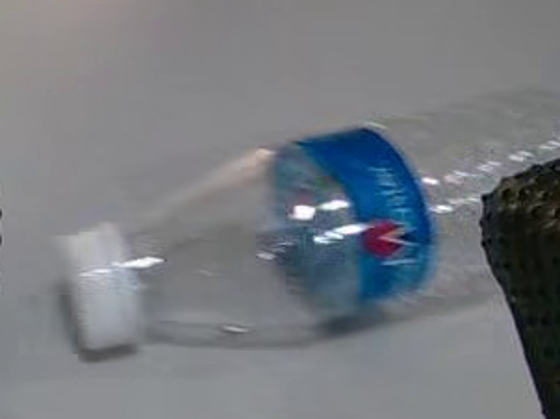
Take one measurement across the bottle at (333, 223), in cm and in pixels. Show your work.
Physical span: about 5.5 cm
Endpoints: (312, 138), (359, 325)
Apparent span = sqrt((359 - 312)^2 + (325 - 138)^2) = 193 px
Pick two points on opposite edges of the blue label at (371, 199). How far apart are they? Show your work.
Physical span: about 4.4 cm
Endpoints: (343, 132), (408, 288)
Apparent span = sqrt((408 - 343)^2 + (288 - 132)^2) = 169 px
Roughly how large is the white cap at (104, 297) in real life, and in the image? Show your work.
Physical span: about 3.0 cm
Endpoints: (92, 229), (113, 348)
Apparent span = sqrt((113 - 92)^2 + (348 - 229)^2) = 121 px
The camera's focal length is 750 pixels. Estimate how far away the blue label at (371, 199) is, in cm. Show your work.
Distance from the camera = focal length * physical span / apparent span = 750 * 4.4 / 169 = 19.5 cm
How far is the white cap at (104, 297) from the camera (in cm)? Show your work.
Distance from the camera = focal length * physical span / apparent span = 750 * 3.0 / 121 = 18.6 cm
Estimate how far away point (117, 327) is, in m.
0.185
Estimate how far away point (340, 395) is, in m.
0.186
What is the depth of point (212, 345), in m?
0.195
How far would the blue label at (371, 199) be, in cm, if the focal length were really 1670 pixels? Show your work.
Distance from the camera = focal length * physical span / apparent span = 1670 * 4.4 / 169 = 43.5 cm
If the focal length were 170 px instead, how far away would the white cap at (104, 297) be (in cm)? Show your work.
Distance from the camera = focal length * physical span / apparent span = 170 * 3.0 / 121 = 4.2 cm
